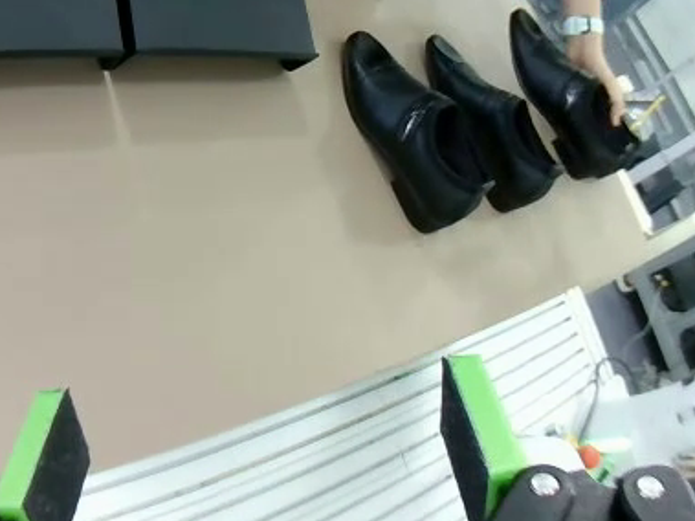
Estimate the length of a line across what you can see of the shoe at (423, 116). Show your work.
Real size ≈ 10.4 cm
Edge pixels: (373, 145), (452, 101)
Apparent size = √((452 − 373)² + (145 − 101)²) = 90 px
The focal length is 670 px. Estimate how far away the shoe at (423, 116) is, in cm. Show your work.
Distance from the camera = focal length × real size ÷ apparent size = 670 × 10.4 ÷ 90 = 77.4 cm
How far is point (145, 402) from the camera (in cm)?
52.1
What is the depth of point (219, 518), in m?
0.643
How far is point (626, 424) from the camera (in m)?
0.870
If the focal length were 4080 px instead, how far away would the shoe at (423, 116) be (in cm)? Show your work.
Distance from the camera = focal length × real size ÷ apparent size = 4080 × 10.4 ÷ 90 = 471.5 cm
